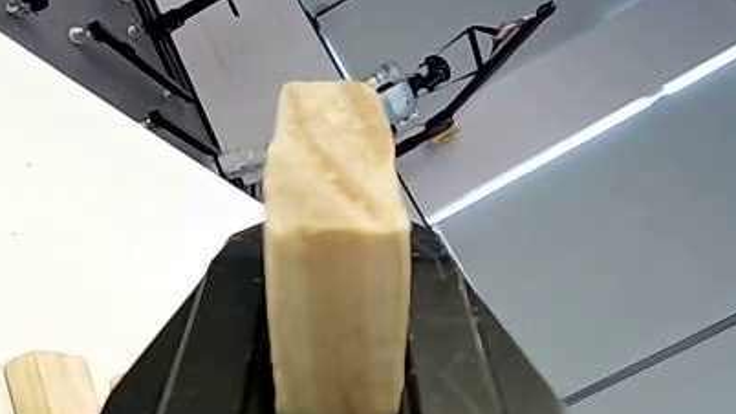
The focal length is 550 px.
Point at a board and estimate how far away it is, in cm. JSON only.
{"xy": [335, 217], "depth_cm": 5.6}
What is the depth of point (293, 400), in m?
0.060
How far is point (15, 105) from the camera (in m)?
0.408
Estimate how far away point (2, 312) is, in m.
0.297
